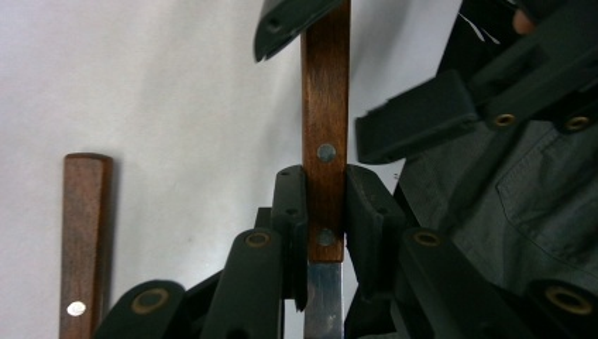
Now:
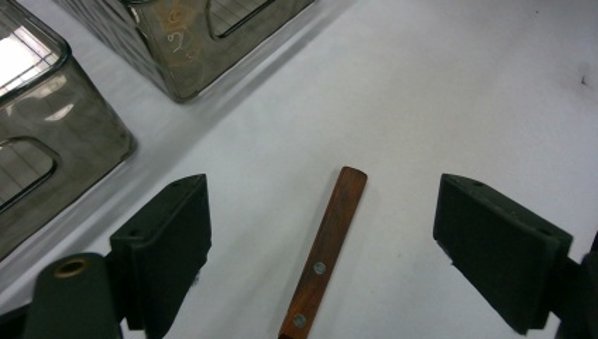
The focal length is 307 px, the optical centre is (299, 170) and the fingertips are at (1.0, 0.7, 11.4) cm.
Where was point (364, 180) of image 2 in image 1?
[107, 164]
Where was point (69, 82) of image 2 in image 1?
out of view
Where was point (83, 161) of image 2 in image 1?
out of view
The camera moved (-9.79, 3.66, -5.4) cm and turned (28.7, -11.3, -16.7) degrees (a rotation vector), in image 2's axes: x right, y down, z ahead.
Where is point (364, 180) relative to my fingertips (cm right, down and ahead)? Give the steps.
Match in image 1: (107, 164)
Lens distortion: small
Corrected for the turn = (107, 164) rotated by (-28.7, 11.3, 16.7) degrees = (160, 272)
Disparity in x = 160 - 364 = -204 px
Pixels from centre = 160 - 299 = -139 px
Depth = (focal length × move right - pixels from centre × move ahead) / disparity = (307 × (-9.79) - (-139) × (-5.4)) / (-204) = (-3005.53 - 750.6) / (-204) = -3756.13 / (-204) = 18.4 cm
Right of the camera = (x - centre x) × depth / focal length = (364 - 299) × 18.4 / 307 = 3.9 cm
Down from the camera = (y - centre y) × depth / focal length = (180 - 170) × 18.4 / 307 = 0.6 cm
Offset = (right, down, depth) - fingertips = (3.9, 0.6, 18.4) - (1.0, 0.7, 11.4) = (2.9, -0.1, 7.0) cm
Between the fingers? no
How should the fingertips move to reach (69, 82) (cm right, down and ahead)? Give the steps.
Match in image 1: out of view, so can't triangulate
Depth ≈ 12.1 cm
Right of the camera = (x - centre x) × depth / focal length = (69 - 299) × 12.1 / 307 = -9.1 cm
Down from the camera = (y - centre y) × depth / focal length = (82 - 170) × 12.1 / 307 = -3.5 cm
Offset = (right, down, depth) - fingertips = (-9.1, -3.5, 12.1) - (1.0, 0.7, 11.4) = (-10.1, -4.2, 0.7) cm
Between the fingers? no
